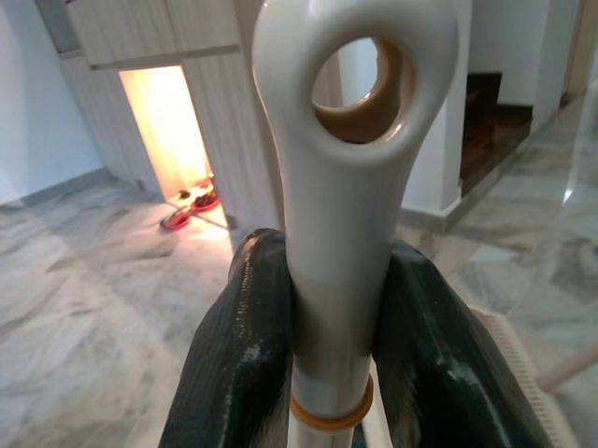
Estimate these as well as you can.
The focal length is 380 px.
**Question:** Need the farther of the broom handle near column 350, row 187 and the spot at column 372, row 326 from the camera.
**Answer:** the spot at column 372, row 326

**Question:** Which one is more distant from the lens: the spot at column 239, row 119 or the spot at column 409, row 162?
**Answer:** the spot at column 239, row 119

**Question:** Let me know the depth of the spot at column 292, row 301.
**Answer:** about 7.7 centimetres

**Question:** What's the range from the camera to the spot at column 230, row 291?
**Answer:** about 6.8 centimetres

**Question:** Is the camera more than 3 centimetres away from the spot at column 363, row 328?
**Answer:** yes

